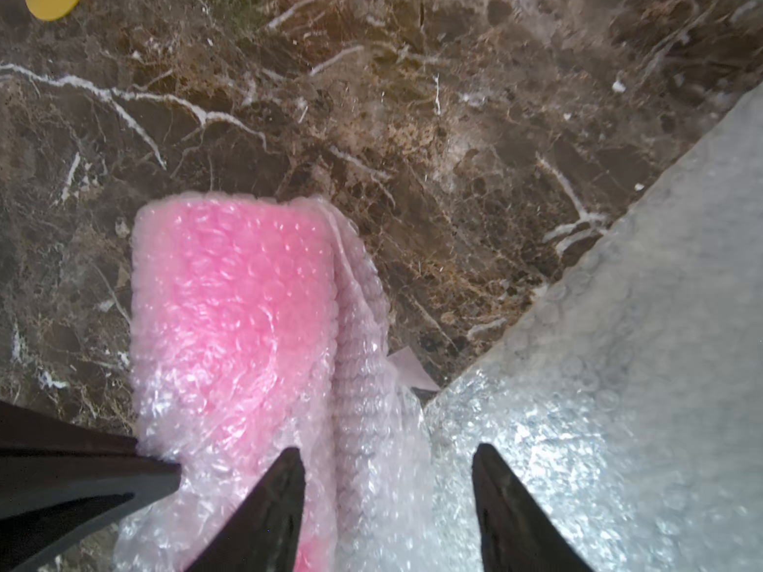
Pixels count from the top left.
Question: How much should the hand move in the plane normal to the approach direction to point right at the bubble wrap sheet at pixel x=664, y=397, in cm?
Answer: 13 cm right, then 3 cm down

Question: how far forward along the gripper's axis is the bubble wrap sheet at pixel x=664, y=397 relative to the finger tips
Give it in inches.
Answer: About 2 in

